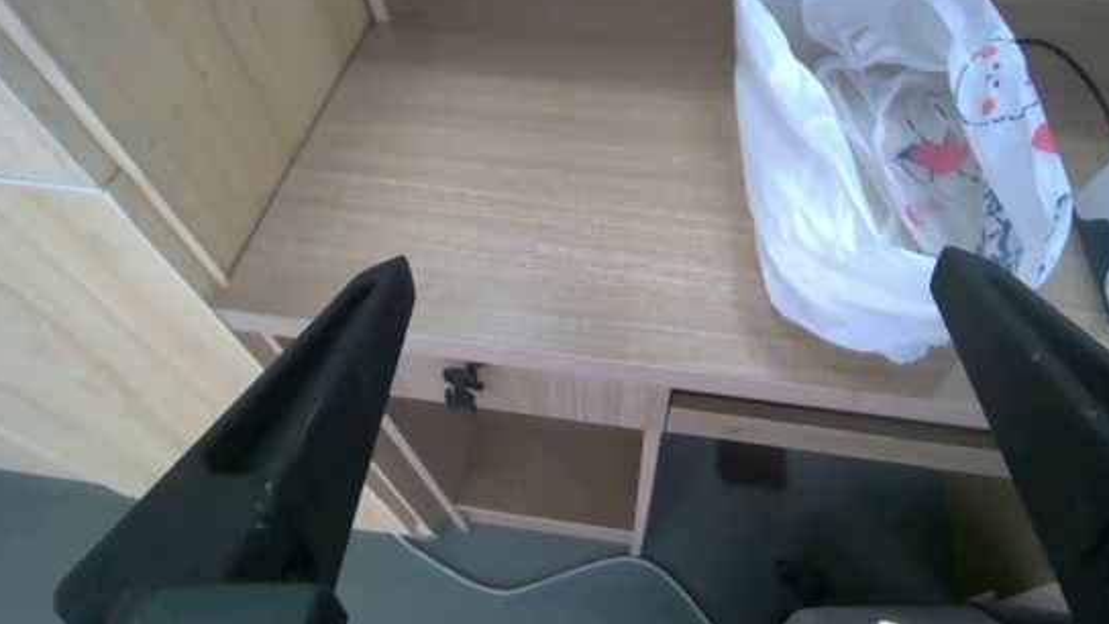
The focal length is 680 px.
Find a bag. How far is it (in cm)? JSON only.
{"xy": [893, 149], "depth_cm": 52.4}
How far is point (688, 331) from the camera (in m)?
0.439
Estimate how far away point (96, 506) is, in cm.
106.6
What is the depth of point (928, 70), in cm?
54.1
